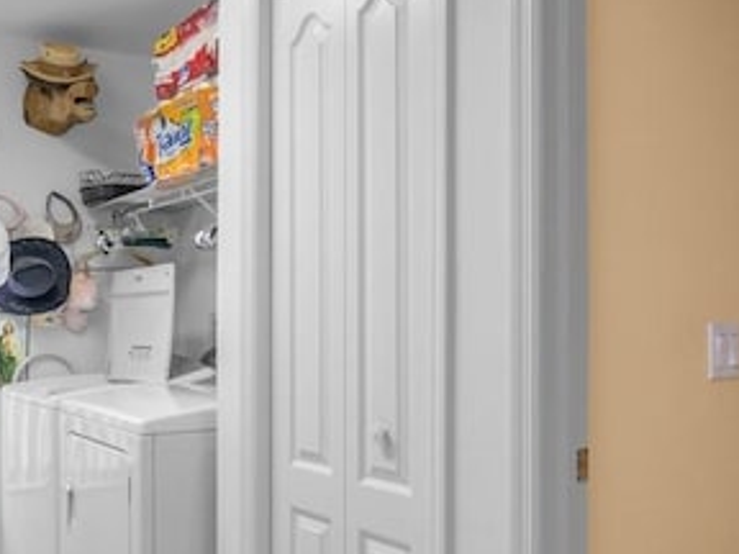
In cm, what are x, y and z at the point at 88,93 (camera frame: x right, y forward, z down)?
(-128, 379, -84)

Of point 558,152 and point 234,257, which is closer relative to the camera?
point 558,152

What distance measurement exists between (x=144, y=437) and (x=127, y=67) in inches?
92.6

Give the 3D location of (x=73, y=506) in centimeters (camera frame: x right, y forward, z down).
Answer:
(-99, 271, 77)

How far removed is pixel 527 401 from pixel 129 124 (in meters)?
3.02

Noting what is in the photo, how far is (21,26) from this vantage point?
3645 millimetres

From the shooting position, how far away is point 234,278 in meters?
2.37

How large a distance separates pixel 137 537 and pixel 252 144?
115cm

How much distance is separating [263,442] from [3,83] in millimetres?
2417

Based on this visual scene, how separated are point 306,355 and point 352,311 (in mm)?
218

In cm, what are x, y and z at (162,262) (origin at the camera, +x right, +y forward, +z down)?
(-93, 377, -6)

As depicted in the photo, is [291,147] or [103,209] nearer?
[291,147]

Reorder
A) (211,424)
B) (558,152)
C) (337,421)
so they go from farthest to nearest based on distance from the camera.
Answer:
(211,424) > (337,421) > (558,152)

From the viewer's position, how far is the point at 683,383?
6.15ft

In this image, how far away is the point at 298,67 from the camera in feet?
7.40

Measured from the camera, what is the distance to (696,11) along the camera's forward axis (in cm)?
194

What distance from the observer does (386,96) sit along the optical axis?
199cm

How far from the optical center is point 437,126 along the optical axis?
1.79 meters

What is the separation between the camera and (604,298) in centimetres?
175

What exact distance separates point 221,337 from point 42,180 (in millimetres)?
1892

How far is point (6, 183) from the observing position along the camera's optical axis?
146 inches

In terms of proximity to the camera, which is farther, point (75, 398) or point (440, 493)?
point (75, 398)

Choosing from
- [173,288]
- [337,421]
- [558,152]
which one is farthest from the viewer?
[173,288]
